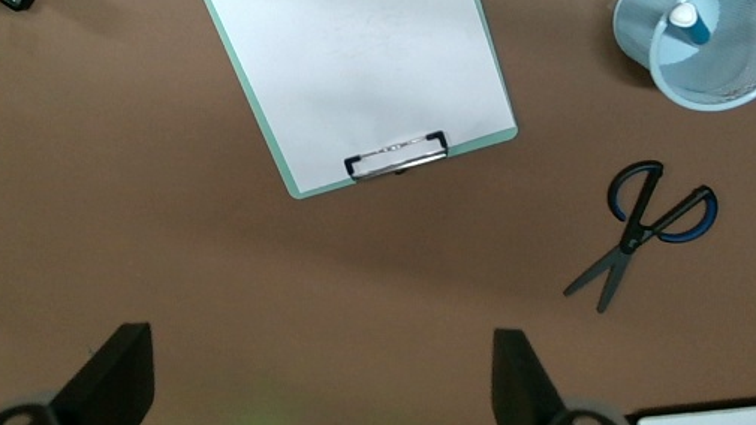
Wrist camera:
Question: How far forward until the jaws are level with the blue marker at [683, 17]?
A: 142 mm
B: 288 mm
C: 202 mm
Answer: C

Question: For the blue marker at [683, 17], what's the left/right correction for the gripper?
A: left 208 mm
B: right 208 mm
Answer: B

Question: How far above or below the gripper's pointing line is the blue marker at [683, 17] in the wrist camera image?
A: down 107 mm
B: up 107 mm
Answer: B

